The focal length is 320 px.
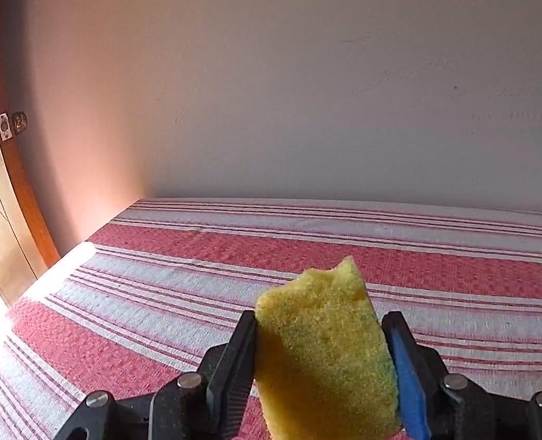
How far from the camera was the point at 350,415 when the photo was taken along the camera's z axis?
81mm

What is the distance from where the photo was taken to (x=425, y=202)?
350 millimetres

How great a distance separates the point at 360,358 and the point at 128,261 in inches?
12.24

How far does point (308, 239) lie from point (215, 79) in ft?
0.803

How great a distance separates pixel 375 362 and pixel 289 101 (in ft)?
1.090

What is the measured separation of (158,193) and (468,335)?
0.498 metres

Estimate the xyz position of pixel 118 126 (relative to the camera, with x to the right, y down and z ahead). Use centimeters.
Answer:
(-27.0, -16.3, 50.4)

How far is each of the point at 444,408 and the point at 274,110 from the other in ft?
1.203

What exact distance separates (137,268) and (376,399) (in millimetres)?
296

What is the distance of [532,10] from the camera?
191mm

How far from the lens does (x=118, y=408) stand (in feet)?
0.231

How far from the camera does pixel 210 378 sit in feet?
0.260

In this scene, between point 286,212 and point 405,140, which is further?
point 286,212

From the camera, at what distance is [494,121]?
270 millimetres

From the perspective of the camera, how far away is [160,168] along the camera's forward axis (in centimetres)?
50.3

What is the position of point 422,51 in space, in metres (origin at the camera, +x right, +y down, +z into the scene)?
(0.150, -0.177, 0.273)

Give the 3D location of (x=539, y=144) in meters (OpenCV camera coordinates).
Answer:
(0.286, -0.088, 0.253)

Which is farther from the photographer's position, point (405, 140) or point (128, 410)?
point (405, 140)

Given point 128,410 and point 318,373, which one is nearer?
point 128,410

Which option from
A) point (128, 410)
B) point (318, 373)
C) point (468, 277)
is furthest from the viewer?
point (468, 277)

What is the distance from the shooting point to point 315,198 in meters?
0.410

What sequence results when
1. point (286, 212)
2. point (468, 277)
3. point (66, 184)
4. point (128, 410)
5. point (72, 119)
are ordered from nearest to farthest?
point (128, 410) < point (468, 277) < point (286, 212) < point (72, 119) < point (66, 184)

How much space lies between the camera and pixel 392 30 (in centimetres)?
27.7
